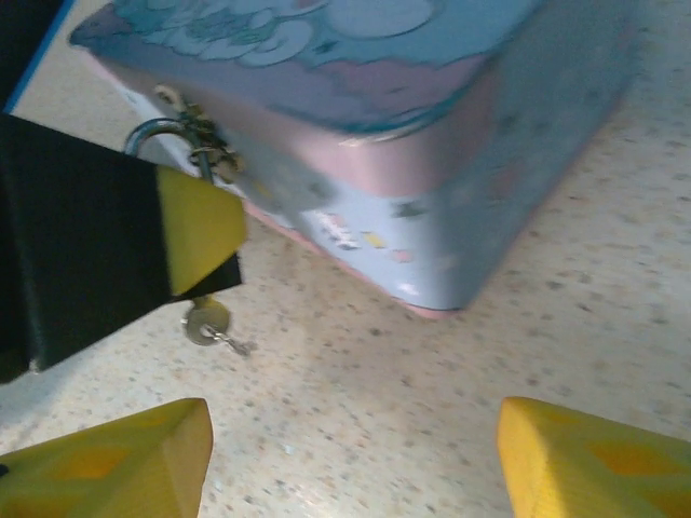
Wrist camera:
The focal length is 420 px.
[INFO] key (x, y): column 207, row 321
